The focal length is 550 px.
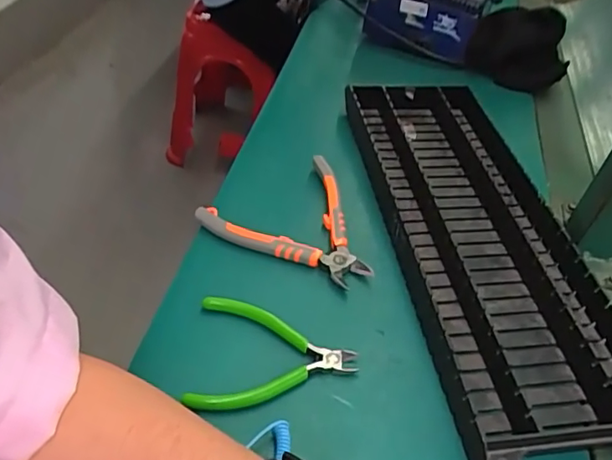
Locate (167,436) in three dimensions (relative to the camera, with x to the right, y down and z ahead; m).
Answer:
(-0.067, 0.100, 0.268)

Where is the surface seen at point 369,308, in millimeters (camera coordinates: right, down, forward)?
(50, 61, 433)

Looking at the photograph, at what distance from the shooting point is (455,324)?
1.352 feet

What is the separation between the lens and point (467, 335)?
0.405m

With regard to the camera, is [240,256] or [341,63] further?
[341,63]

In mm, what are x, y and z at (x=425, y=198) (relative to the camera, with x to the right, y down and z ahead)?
(107, -28, 496)

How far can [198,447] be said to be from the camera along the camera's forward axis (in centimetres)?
26.2

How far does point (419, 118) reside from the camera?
1.950ft

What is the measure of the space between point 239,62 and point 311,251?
116.6 cm

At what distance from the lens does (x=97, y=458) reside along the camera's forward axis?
0.858 ft

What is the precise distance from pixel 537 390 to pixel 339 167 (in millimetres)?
283

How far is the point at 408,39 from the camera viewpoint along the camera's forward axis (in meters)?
0.705

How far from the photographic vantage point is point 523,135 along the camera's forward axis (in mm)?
648

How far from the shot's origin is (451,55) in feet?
2.215

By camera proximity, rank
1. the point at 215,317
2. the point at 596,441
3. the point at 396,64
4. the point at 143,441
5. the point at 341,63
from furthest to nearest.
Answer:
1. the point at 396,64
2. the point at 341,63
3. the point at 215,317
4. the point at 596,441
5. the point at 143,441

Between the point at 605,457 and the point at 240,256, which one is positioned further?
the point at 240,256

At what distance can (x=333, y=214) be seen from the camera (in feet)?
1.568

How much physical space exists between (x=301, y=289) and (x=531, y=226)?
0.708 ft

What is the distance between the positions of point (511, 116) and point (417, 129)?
0.133 meters

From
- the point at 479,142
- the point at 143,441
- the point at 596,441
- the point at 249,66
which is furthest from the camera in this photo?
the point at 249,66

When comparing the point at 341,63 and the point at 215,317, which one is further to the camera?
the point at 341,63

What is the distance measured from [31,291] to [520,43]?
54.3 centimetres

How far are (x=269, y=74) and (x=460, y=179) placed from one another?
0.977 m
